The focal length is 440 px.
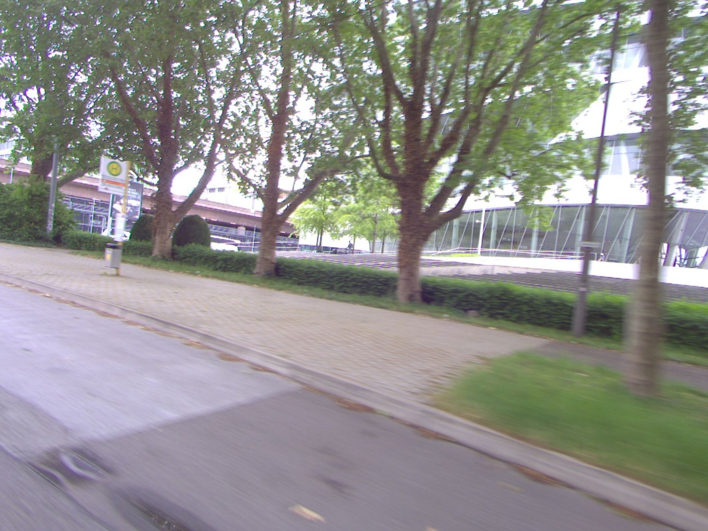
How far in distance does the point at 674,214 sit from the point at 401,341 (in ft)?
14.6

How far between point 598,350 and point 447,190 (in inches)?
303

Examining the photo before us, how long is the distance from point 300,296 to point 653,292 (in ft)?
38.3

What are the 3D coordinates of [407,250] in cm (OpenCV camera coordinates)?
(184, -48, 1491)

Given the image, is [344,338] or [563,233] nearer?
[344,338]

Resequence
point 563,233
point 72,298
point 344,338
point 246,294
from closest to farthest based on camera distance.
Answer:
point 344,338
point 72,298
point 246,294
point 563,233

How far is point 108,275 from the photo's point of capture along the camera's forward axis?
46.5 feet

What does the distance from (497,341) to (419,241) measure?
6237 millimetres

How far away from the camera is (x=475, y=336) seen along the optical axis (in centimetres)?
986

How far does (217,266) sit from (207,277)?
2413 mm

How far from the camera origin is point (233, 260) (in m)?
20.6

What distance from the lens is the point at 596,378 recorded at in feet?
20.6

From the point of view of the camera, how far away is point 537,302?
518 inches

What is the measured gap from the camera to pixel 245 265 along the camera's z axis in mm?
20379

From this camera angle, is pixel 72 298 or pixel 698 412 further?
pixel 72 298

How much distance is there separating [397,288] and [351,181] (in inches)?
415

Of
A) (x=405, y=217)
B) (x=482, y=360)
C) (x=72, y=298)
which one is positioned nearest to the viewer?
(x=482, y=360)

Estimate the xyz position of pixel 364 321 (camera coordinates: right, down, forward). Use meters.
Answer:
(0.25, 1.26, 10.10)

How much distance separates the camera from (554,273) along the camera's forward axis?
2451cm

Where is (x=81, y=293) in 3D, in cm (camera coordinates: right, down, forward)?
(-586, 58, 975)

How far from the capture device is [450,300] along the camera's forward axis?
14.8 metres

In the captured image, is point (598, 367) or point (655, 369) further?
point (598, 367)

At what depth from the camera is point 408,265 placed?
14902 mm
